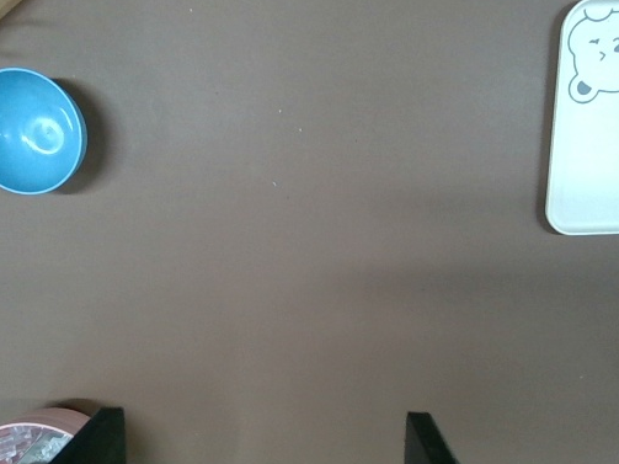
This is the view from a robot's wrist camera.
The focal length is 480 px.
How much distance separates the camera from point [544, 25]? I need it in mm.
554 mm
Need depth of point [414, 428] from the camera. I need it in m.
0.138 m
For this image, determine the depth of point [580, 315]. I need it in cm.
61.6 cm
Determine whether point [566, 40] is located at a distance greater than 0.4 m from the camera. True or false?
true
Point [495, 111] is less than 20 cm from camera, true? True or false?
false
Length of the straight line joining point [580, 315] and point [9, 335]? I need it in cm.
75.0 cm
